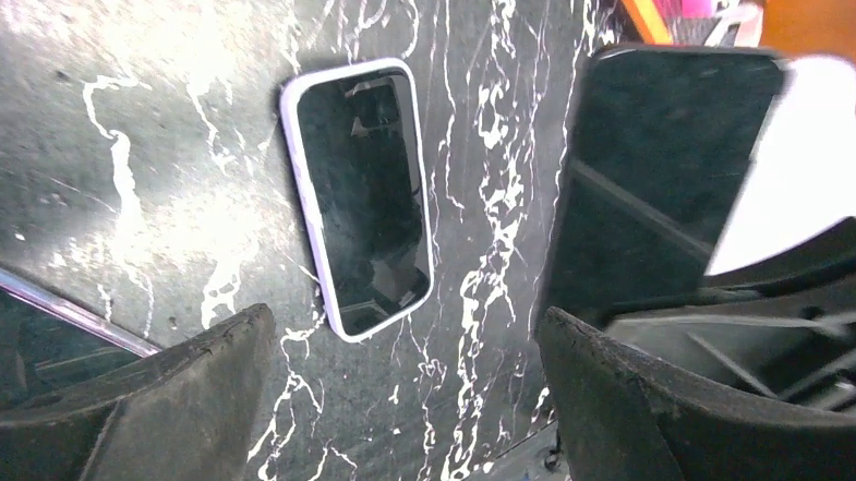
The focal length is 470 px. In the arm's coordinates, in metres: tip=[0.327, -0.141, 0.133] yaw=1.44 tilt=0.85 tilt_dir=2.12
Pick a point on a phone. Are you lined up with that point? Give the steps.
Phone: at (348, 105)
Spot straight below the gripper: (249, 223)
Error right in the image ~ 0.052 m
Error up in the image ~ 0.053 m
Image right, in the arm's axes = (cos(yaw), sin(yaw)) = (cos(1.44), sin(1.44)) = (0.130, 0.991)
Image up, in the arm's axes = (-sin(yaw), cos(yaw)) = (-0.991, 0.130)
Move = error right * image right + error up * image up = 0.052 * (0.130, 0.991) + 0.053 * (-0.991, 0.130) = (-0.046, 0.058) m
Goal = tip + move = (0.327, -0.141) + (-0.046, 0.058) = (0.281, -0.083) m
Distance to move = sqrt((-0.046)**2 + 0.058**2) = 0.074 m
Lined up (within 0.02 m)? 0.074 >= 0.02, so no
